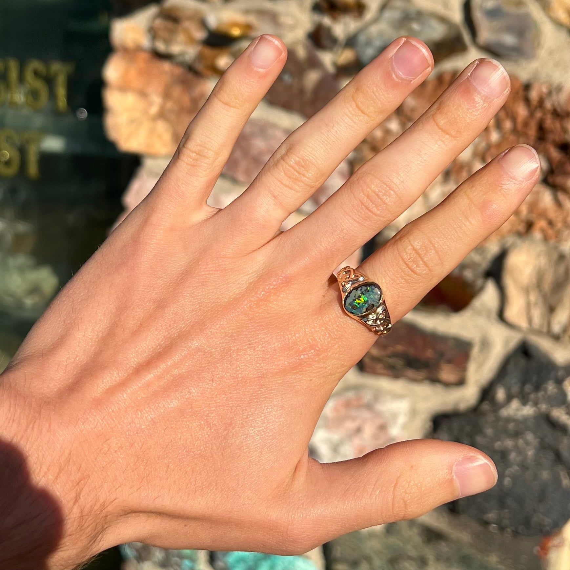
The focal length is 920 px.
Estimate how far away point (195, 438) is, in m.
0.255
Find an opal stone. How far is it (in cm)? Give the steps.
Location: (363, 299)
Edges: (345, 308), (380, 291)
Size in pixels = √((380 - 345)² + (308 - 291)²) = 39 px
Actual size ≈ 1.1 cm
Distance = focal length × actual size / size in pixels = 920 × 1.1 / 39 = 25.9 cm
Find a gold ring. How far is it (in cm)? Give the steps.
Location: (363, 301)
Edges: (341, 269), (387, 333)
Size in pixels = √((387 - 341)² + (333 - 269)²) = 79 px
Actual size ≈ 2.2 cm
Distance = focal length × actual size / size in pixels = 920 × 2.2 / 79 = 25.6 cm
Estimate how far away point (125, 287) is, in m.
0.268
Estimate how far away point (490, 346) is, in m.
0.328
